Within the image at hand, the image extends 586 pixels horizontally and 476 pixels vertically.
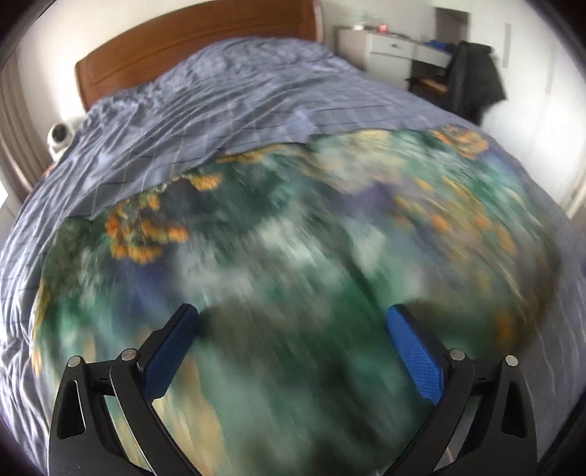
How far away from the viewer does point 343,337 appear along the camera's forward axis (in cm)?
9.3

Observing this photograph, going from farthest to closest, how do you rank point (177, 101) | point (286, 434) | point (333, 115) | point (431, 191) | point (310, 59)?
point (310, 59)
point (177, 101)
point (333, 115)
point (431, 191)
point (286, 434)

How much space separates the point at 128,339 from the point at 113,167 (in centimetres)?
41.7

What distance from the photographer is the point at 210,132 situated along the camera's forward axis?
37.1 centimetres

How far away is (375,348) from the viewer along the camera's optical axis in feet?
0.29

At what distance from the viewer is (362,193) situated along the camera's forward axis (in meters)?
0.15

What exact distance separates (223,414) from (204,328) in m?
0.04

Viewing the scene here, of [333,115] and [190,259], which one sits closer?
[190,259]

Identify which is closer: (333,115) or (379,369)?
(379,369)

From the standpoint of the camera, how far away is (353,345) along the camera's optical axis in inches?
3.55

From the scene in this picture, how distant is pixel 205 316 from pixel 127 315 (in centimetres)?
5.4

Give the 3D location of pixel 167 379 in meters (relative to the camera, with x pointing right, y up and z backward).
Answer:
(-0.048, -0.053, -0.066)

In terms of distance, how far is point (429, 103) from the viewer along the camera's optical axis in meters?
0.47

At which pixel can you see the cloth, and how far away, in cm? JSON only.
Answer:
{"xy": [293, 238], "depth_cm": 12.7}

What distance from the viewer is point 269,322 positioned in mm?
98

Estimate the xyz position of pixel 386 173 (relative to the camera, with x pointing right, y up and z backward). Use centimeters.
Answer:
(7.7, 5.7, -16.7)

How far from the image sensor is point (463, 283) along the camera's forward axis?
9.9cm
